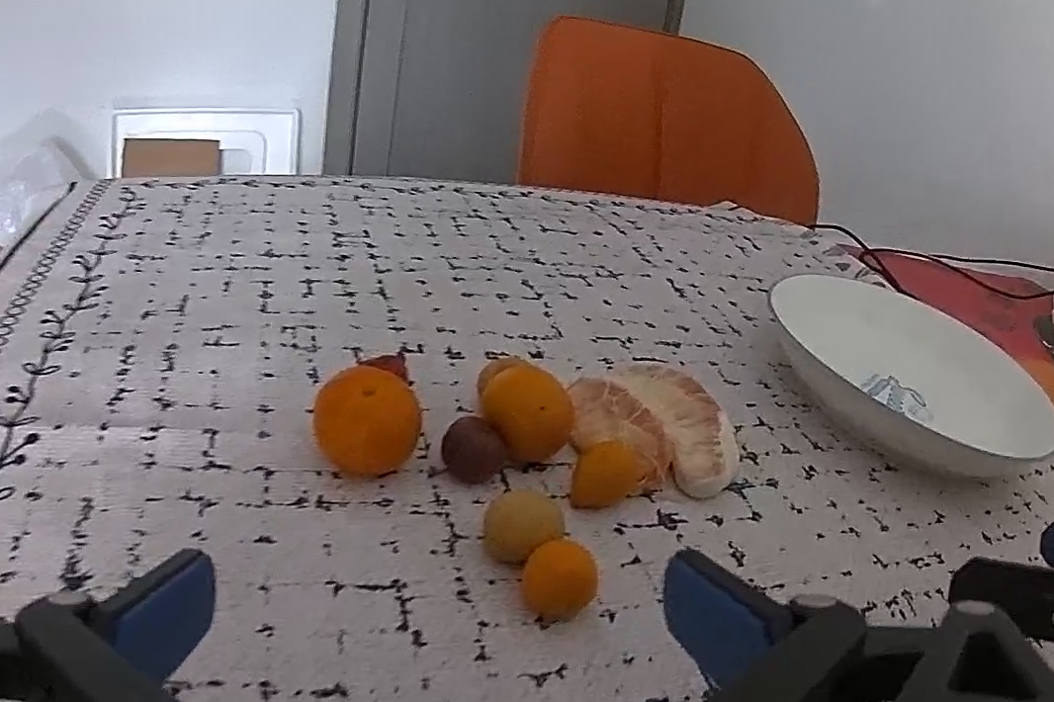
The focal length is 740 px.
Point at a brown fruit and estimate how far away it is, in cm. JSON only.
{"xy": [475, 453], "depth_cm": 28.0}
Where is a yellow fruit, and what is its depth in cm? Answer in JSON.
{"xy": [524, 519], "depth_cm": 24.4}
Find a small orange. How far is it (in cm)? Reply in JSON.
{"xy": [364, 412], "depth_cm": 26.7}
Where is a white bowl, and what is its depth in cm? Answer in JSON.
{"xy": [914, 381], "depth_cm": 40.9}
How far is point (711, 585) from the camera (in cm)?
11.6
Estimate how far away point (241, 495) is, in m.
0.26
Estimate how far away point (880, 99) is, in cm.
108.4
